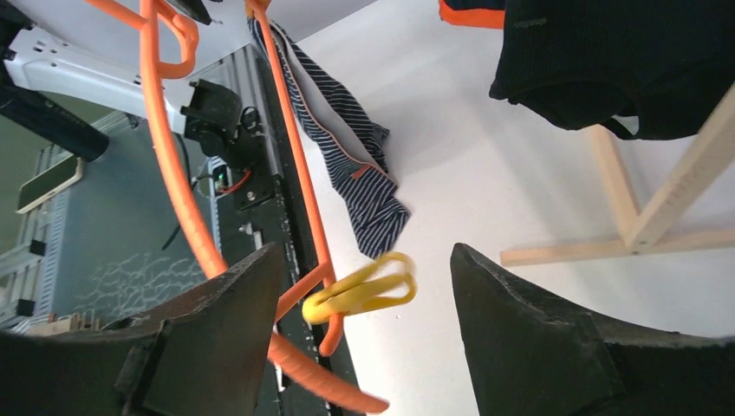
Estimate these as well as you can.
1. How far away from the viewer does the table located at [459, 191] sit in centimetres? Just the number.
49.0
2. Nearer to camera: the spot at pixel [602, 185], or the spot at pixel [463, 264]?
spot at pixel [463, 264]
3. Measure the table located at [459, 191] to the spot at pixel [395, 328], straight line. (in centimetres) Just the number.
19.2
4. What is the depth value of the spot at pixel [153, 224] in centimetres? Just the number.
64.5
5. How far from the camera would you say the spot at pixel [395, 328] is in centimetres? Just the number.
44.2
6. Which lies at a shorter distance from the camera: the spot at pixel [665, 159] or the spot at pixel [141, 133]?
spot at pixel [665, 159]
